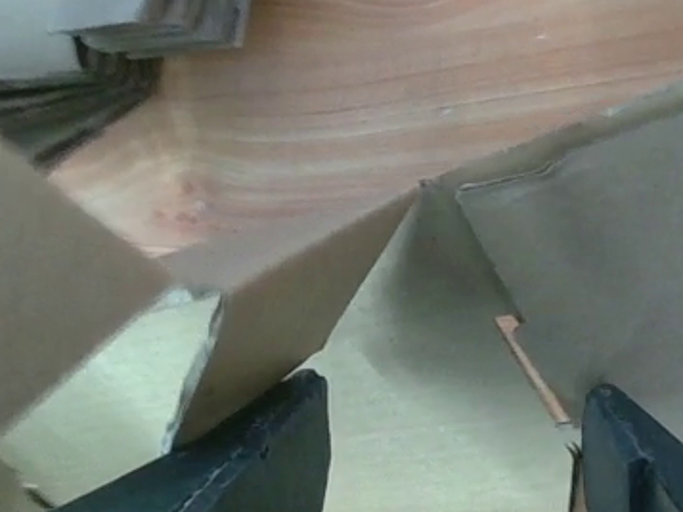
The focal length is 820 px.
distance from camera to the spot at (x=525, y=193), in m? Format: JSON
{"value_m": 0.132}
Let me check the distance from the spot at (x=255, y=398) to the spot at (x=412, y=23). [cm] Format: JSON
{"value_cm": 14.7}
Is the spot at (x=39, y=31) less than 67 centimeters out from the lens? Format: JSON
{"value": true}
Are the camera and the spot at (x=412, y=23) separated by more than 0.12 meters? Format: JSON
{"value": true}
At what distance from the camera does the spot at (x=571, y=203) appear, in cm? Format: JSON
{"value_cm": 13.0}
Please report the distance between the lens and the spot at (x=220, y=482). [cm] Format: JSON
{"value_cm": 9.7}
